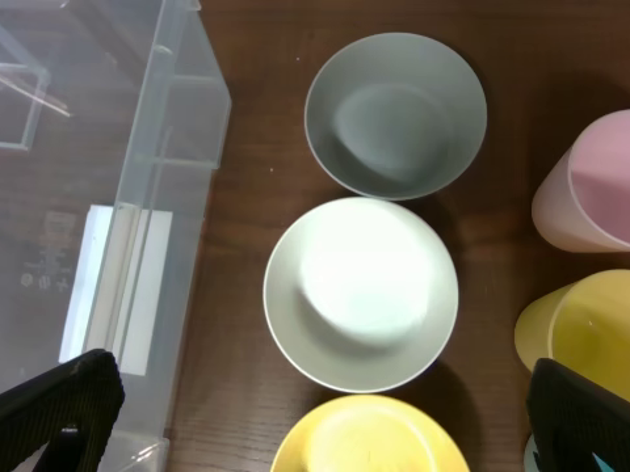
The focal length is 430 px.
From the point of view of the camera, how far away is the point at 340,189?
323 millimetres

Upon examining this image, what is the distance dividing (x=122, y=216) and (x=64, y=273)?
183 millimetres

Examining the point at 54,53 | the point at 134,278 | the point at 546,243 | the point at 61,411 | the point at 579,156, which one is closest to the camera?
the point at 61,411

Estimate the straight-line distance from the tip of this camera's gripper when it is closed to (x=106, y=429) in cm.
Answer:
4.7

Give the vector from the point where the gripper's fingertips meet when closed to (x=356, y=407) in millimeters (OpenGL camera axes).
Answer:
(25, -69, -162)

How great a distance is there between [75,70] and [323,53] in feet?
0.675

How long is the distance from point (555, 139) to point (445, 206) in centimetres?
9.5

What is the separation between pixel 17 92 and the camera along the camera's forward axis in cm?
36.6

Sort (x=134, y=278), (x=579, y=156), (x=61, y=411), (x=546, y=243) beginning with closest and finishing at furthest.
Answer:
(x=61, y=411) → (x=134, y=278) → (x=579, y=156) → (x=546, y=243)

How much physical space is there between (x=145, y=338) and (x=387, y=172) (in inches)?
7.97

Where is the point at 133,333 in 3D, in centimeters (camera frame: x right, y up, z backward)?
(-10.2, -5.5, -23.8)

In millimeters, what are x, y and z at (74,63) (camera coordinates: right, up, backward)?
(-195, 140, -342)

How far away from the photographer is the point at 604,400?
2.79 inches

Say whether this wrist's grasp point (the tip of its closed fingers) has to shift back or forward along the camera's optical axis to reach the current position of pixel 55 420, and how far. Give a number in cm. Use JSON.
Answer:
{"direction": "back", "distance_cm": 1.9}

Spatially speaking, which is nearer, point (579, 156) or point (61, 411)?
point (61, 411)

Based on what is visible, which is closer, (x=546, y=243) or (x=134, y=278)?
(x=134, y=278)

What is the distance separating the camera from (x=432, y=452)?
0.272 m

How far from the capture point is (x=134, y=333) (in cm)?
24.2

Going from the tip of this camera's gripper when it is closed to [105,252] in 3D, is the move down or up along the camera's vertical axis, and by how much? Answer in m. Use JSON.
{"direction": "up", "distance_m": 0.027}

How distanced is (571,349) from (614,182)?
115mm

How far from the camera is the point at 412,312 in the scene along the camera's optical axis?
29.4 centimetres

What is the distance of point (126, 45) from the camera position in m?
0.308

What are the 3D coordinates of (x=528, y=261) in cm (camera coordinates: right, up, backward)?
(14.9, -1.8, -29.6)

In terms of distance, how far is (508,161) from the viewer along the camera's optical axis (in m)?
0.311

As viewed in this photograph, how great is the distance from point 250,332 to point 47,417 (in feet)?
0.788

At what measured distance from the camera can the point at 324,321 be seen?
11.96 inches

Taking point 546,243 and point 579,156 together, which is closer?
point 579,156
